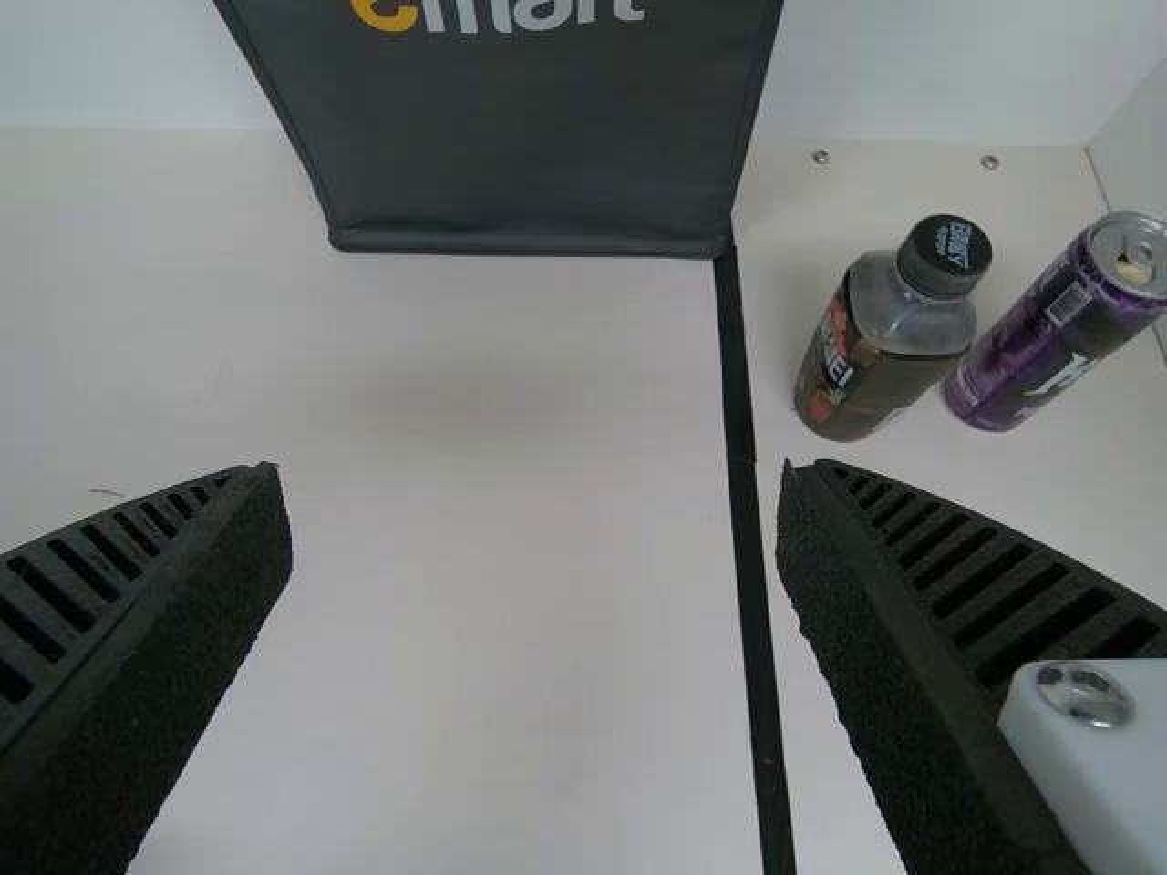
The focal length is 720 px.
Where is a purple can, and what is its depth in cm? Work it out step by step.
Position in the image: (1067, 327)
Edge pixels: (1033, 282), (1095, 364)
Span in pixels = sqrt((1095 - 1033)**2 + (364 - 282)**2) = 103 px
True span ~ 5.6 cm
Distance from the camera = focal length * true span / span in pixels = 720 * 5.6 / 103 = 39.1 cm
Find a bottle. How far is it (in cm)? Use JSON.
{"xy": [885, 336], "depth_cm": 37.5}
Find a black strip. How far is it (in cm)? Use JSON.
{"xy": [746, 440], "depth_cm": 48.3}
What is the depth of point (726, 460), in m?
0.476
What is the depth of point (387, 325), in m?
0.516
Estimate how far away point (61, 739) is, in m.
0.063
